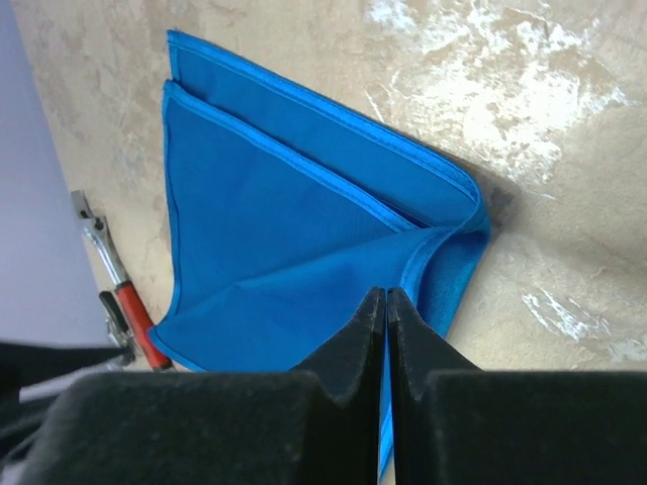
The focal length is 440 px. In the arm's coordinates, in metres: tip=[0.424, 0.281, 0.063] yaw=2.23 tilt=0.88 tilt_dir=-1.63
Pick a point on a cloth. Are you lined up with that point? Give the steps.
Cloth: pixel (324, 211)
Where the gripper would land, going straight down: (445, 265)
Error right in the image ~ -0.081 m
Error up in the image ~ 0.005 m
Image right, in the arm's axes = (cos(yaw), sin(yaw)) = (cos(2.23), sin(2.23)) = (-0.612, 0.790)
Image up, in the arm's axes = (-sin(yaw), cos(yaw)) = (-0.790, -0.612)
Move = error right * image right + error up * image up = -0.081 * (-0.612, 0.790) + 0.005 * (-0.790, -0.612) = (0.046, -0.067) m
Goal = tip + move = (0.424, 0.281) + (0.046, -0.067) = (0.470, 0.214) m
Distance to move = sqrt(0.046**2 + (-0.067)**2) = 0.081 m
Lined up (within 0.02 m)? 0.081 >= 0.02, so no
